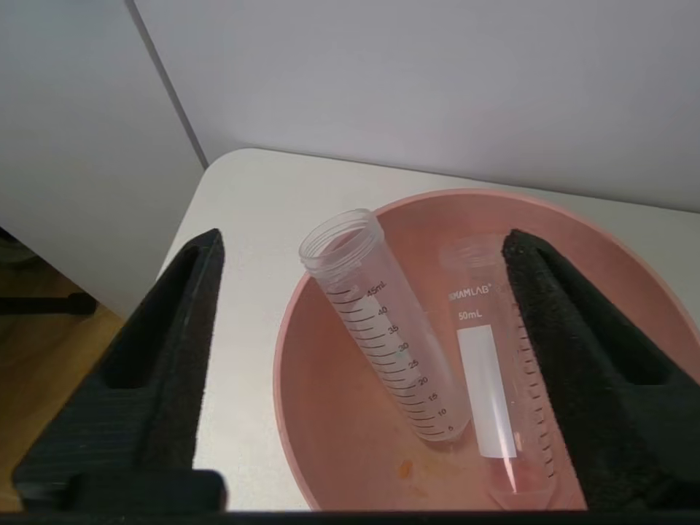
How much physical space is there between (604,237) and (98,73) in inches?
11.15

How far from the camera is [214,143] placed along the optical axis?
313mm

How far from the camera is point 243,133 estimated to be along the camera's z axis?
29.9 centimetres

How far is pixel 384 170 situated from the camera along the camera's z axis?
0.30m

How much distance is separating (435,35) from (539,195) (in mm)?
120

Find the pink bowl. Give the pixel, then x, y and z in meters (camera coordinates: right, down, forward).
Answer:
(594,248), at (0.096, -0.006, 0.189)

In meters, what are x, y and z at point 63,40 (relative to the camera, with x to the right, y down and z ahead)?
(-0.160, -0.125, 0.253)

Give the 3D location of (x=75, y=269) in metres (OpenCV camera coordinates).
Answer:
(-0.388, 0.010, 0.643)

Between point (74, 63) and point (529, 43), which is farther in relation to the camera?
point (74, 63)

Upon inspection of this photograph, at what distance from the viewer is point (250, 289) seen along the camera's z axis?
0.873 ft

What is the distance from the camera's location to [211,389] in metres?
0.24

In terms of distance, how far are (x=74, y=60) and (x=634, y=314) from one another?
314 millimetres

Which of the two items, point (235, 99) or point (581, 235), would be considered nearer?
point (581, 235)

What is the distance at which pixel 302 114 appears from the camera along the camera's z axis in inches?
10.69

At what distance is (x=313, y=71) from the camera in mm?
241

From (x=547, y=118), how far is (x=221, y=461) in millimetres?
235

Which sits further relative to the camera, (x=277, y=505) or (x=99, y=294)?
(x=99, y=294)

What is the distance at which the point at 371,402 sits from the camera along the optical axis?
221 mm
